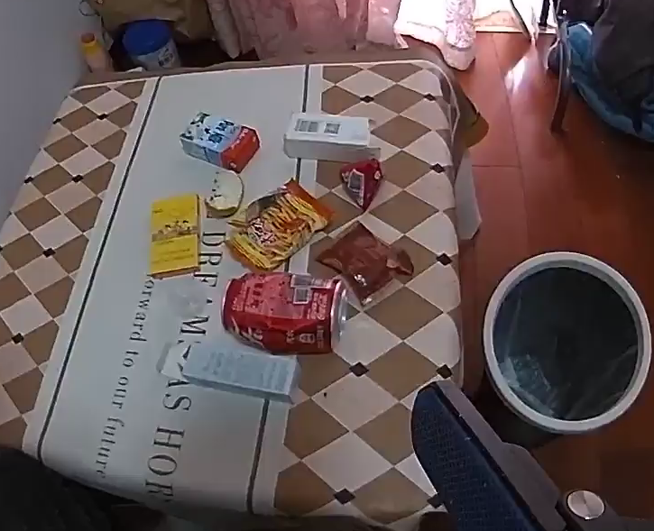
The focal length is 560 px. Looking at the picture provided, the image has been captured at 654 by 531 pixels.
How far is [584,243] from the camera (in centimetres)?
106.8

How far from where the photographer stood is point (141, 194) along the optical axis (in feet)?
2.17

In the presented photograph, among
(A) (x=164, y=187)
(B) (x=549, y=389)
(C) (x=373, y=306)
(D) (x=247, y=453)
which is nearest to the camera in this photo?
(D) (x=247, y=453)

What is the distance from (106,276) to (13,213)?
20.5 cm

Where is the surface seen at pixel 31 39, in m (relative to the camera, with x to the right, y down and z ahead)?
(-0.665, -0.531, 1.082)

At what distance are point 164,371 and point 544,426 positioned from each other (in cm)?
45.6

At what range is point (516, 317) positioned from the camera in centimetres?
84.9

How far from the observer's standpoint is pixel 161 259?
603 millimetres

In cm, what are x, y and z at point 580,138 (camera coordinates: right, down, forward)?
(61.5, -27.8, 120.1)

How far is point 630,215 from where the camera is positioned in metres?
1.09

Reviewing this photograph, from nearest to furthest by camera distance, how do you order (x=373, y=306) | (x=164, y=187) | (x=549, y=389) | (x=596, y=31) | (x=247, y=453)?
(x=247, y=453)
(x=373, y=306)
(x=164, y=187)
(x=549, y=389)
(x=596, y=31)

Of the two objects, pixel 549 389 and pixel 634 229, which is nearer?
pixel 549 389

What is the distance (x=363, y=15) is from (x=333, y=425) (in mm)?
1066

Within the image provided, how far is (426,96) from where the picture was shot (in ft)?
2.29

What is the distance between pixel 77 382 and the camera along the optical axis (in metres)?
0.53

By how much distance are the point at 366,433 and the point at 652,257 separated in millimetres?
866

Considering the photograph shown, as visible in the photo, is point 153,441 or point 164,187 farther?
point 164,187

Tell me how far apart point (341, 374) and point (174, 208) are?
28.2cm

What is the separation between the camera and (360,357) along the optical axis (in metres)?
0.53

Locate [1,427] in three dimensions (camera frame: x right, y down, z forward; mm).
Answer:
(-339, 184, 509)

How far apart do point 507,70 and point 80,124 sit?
3.510ft

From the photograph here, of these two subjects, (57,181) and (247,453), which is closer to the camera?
(247,453)

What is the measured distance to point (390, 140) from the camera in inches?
26.17
